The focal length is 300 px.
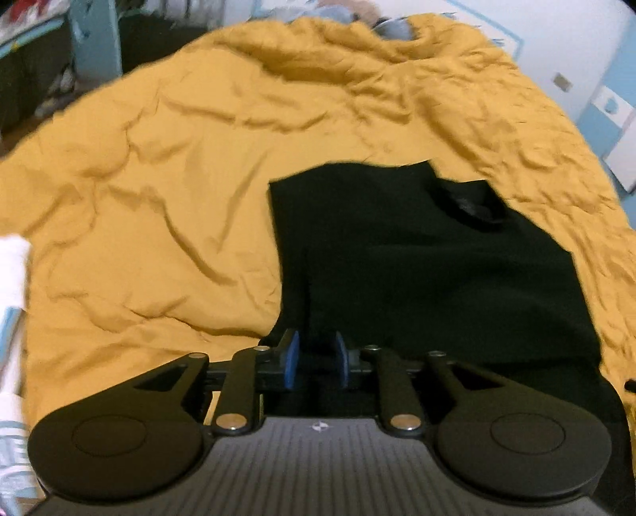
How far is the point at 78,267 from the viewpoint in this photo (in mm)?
211

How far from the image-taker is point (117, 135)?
30.4cm

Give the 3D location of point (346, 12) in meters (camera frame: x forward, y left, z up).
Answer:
(0.938, -0.118, 1.094)

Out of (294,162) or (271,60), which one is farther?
(271,60)

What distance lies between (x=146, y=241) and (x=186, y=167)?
0.10 meters

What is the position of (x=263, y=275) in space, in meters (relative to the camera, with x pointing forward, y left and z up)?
(0.252, 0.048, -0.010)

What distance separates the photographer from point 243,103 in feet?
1.44

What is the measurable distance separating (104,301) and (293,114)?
1.279 ft

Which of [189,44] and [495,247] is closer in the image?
[495,247]

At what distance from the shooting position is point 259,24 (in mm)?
660

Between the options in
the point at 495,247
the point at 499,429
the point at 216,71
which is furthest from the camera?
the point at 216,71

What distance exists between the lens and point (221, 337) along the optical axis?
21.5 cm

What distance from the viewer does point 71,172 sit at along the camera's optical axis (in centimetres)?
25.0

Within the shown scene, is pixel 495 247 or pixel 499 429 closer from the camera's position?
pixel 499 429

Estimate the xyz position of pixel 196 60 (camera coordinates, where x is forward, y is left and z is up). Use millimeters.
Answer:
(480, 260, 430)

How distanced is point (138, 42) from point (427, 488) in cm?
115.2

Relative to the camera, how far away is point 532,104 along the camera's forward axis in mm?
619

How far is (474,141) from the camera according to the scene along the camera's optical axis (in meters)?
0.52

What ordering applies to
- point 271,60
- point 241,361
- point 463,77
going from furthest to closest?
point 463,77, point 271,60, point 241,361

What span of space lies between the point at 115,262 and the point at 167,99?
30.7 centimetres

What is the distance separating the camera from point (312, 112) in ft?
1.48

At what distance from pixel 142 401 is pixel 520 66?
2251 mm

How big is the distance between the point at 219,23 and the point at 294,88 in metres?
1.36
